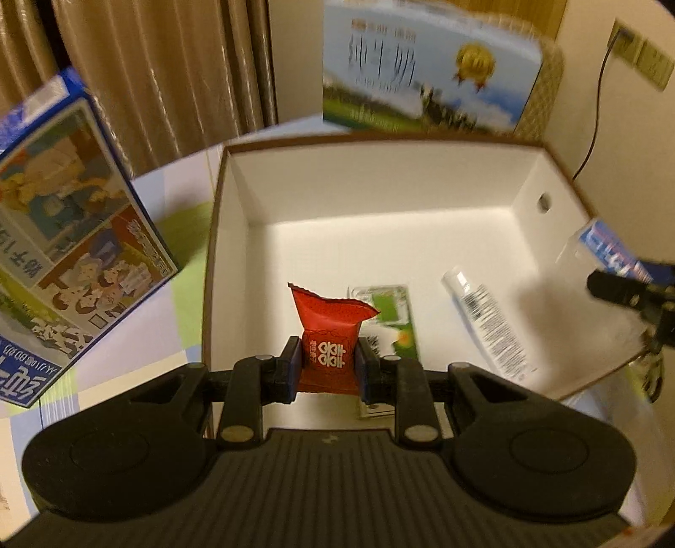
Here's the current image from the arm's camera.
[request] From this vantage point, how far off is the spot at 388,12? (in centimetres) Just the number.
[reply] 27.2
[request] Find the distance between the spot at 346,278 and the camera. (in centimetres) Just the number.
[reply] 31.6
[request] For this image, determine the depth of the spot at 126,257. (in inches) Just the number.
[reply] 9.6
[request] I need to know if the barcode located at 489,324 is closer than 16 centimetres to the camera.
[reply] No.
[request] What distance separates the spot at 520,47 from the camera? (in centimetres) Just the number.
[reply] 24.0
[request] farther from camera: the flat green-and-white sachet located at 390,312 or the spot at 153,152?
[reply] spot at 153,152
